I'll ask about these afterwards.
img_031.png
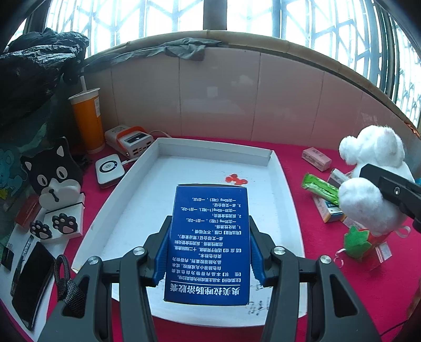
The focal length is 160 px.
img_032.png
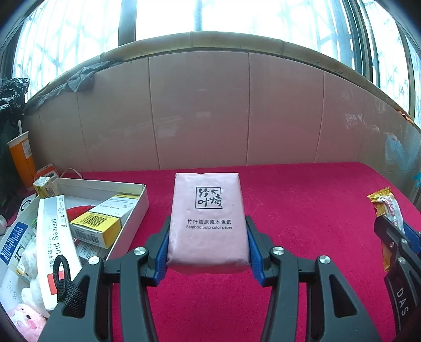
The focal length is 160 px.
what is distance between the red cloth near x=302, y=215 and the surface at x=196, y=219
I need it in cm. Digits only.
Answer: 19.1
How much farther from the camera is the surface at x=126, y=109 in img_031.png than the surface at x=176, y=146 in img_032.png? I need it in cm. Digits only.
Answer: 5.3
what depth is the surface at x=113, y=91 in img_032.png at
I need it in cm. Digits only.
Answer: 25.7
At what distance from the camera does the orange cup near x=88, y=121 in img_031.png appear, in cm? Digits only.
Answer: 29.3
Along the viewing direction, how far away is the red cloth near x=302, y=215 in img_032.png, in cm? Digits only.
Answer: 20.6
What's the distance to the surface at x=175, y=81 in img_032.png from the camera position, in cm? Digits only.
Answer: 26.1
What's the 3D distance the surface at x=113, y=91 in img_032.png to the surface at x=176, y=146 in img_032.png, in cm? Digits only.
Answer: 18.6
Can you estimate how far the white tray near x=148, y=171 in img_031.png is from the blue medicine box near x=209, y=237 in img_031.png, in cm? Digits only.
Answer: 24.1
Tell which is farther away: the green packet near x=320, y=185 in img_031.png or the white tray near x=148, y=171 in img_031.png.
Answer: white tray
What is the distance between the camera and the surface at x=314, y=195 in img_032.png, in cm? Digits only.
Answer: 24.3
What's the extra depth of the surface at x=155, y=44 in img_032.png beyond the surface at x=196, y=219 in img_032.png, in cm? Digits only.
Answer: 15.2
